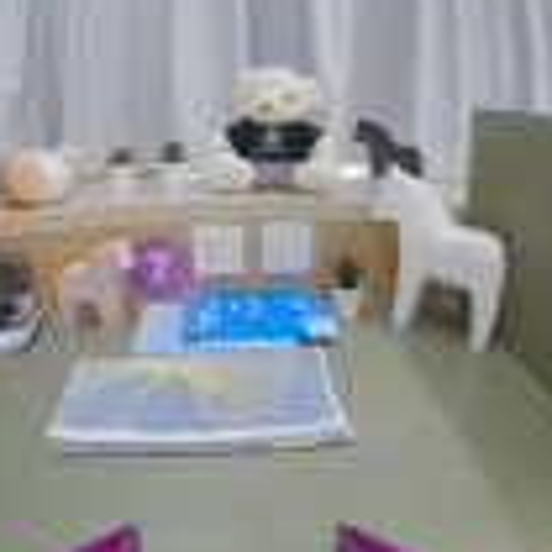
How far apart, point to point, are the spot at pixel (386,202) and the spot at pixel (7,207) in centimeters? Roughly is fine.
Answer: 72 cm
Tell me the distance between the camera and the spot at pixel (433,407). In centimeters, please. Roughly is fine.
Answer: 56 cm
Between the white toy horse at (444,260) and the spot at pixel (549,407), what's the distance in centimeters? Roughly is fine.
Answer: 28 cm
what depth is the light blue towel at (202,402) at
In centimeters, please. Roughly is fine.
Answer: 53 cm
